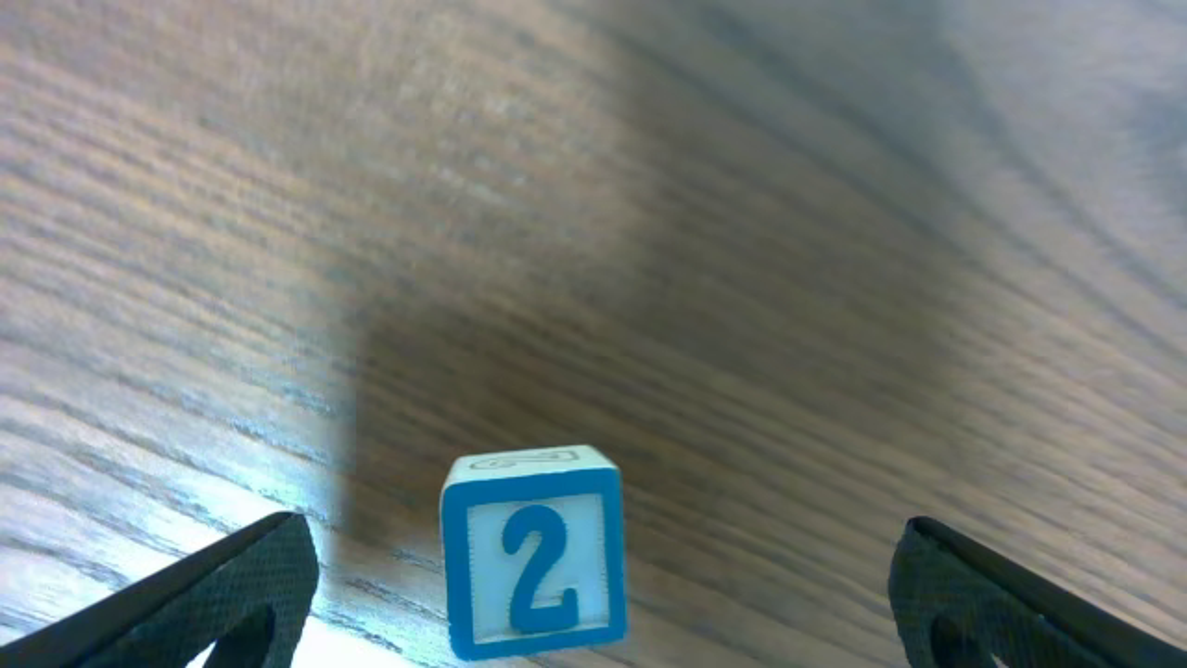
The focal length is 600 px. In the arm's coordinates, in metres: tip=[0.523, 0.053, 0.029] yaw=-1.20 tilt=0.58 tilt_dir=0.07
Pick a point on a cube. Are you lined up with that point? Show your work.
Cube: pixel (529, 500)
Spot straight below the gripper: (588, 541)
Gap right in the picture ≈ -0.010 m
Gap up in the picture ≈ 0.007 m
Picture right, in the arm's axes = (cos(yaw), sin(yaw)) = (cos(-1.20), sin(-1.20)) = (0.362, -0.932)
Picture up, in the arm's axes = (-sin(yaw), cos(yaw)) = (0.932, 0.362)
Move = gap right × picture right + gap up × picture up = -0.010 × (0.362, -0.932) + 0.007 × (0.932, 0.362) = (0.003, 0.012) m
New position = tip + move = (0.523, 0.053) + (0.003, 0.012) = (0.526, 0.065) m
Length of the move = √(0.003² + 0.012²) = 0.012 m
Lined up (within 0.02 m)? 0.012 < 0.02, so yes
